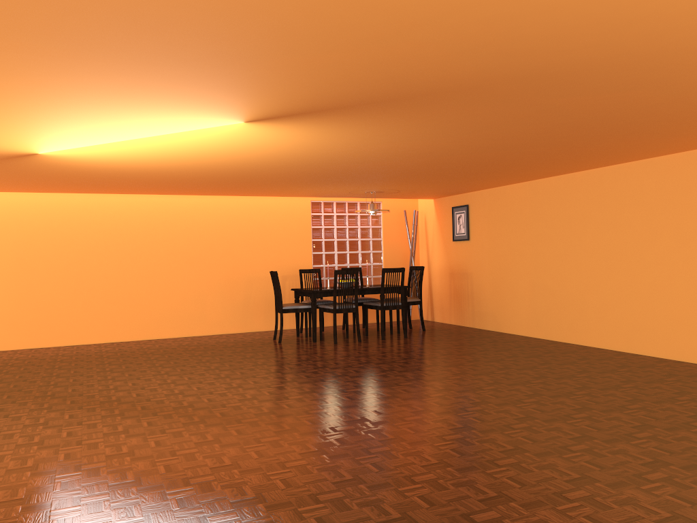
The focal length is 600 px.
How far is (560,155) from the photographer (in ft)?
16.2

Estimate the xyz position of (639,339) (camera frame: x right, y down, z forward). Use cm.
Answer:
(258, 69, 535)

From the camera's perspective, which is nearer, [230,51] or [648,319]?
[230,51]

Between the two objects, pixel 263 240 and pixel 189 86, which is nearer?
pixel 189 86

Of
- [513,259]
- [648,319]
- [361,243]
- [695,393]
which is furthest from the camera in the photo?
[361,243]

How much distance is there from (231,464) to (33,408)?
1.93 metres

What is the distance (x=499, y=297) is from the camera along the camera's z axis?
23.5 feet

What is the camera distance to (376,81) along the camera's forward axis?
2713mm

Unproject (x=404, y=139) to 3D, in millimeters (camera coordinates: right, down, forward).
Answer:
(381, -824, 4092)

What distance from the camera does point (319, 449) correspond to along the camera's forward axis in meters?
2.92

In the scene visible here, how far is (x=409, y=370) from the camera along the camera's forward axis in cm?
491

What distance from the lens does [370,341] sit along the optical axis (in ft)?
21.8

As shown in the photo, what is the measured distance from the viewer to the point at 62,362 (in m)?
5.77

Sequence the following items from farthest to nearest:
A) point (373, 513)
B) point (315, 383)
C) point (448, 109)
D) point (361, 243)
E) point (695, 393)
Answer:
point (361, 243), point (315, 383), point (695, 393), point (448, 109), point (373, 513)

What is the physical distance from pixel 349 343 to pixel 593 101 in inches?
157

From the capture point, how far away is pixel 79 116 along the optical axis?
3200 millimetres

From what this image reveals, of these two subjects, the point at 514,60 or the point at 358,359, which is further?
the point at 358,359

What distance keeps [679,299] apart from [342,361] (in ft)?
9.44

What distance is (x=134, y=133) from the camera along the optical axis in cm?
365

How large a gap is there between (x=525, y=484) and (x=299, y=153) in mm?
2902

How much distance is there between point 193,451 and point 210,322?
188 inches

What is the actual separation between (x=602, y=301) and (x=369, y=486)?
4.06 meters

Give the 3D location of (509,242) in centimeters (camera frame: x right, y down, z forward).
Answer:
(185, -22, 695)
